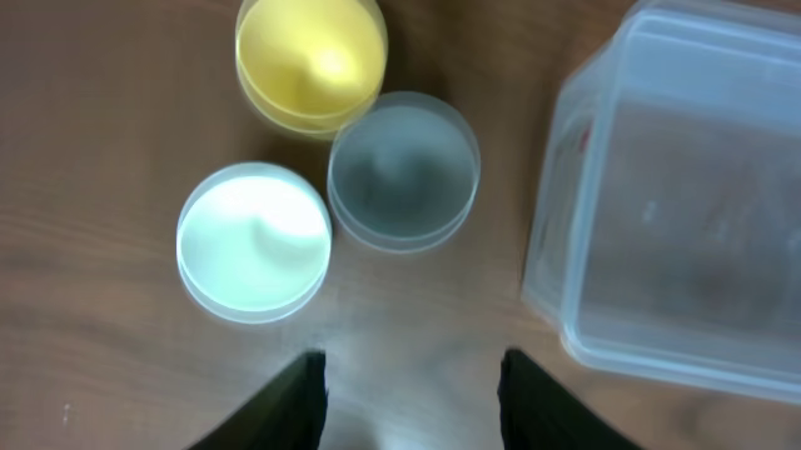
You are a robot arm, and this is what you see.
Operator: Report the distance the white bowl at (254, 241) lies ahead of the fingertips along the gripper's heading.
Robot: about 16.8 centimetres
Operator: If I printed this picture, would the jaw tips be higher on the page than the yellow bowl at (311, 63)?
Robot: no
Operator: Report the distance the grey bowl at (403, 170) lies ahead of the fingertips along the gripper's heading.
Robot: about 20.5 centimetres
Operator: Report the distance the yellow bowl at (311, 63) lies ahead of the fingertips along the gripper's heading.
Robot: about 19.9 centimetres
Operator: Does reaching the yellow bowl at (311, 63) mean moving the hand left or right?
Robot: left
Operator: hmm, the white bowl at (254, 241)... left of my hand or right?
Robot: left
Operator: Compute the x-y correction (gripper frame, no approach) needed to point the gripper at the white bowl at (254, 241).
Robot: left by 9.9 centimetres, then down by 5.7 centimetres
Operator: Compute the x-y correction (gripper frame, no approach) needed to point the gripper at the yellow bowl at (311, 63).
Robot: left by 5.7 centimetres, then up by 5.2 centimetres
